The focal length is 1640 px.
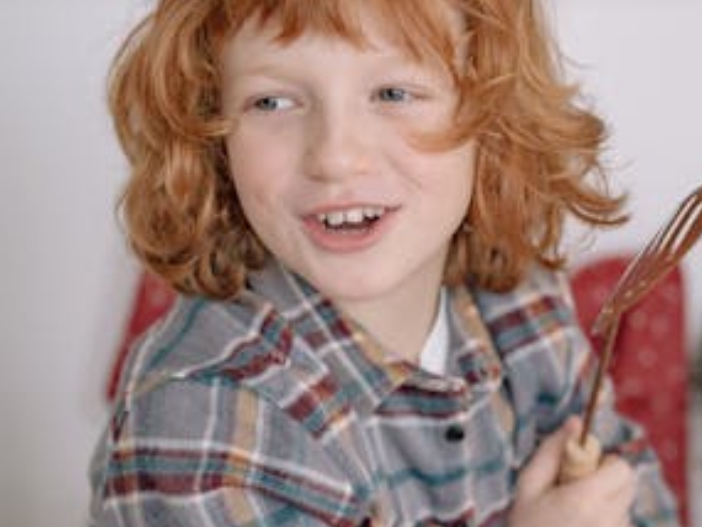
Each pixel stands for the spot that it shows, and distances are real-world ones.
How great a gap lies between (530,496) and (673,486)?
20.0 inches

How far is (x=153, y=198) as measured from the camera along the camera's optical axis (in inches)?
40.0

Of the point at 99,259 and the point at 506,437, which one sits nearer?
the point at 506,437

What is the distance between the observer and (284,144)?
0.95 meters

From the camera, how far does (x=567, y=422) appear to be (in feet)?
3.63

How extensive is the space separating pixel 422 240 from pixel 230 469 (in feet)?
0.57

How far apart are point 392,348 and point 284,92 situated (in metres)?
0.19

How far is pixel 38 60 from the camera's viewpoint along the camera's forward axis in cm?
146

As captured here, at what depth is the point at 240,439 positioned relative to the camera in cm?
93

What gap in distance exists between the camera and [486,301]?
3.67ft

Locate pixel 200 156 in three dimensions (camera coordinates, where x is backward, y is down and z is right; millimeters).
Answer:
(-1006, -64, -89)

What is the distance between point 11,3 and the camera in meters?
1.44

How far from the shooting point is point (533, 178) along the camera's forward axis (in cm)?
104

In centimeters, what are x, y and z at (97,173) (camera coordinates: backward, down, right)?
(-149, -8, -22)

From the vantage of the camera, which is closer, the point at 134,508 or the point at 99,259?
the point at 134,508

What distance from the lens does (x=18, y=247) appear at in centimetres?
149

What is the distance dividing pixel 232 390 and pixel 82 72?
60 cm

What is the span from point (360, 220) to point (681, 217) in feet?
0.62

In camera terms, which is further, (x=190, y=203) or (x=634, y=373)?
(x=634, y=373)

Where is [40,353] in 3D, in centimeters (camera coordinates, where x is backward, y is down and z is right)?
(-152, 8, -28)

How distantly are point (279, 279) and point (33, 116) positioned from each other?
52 cm
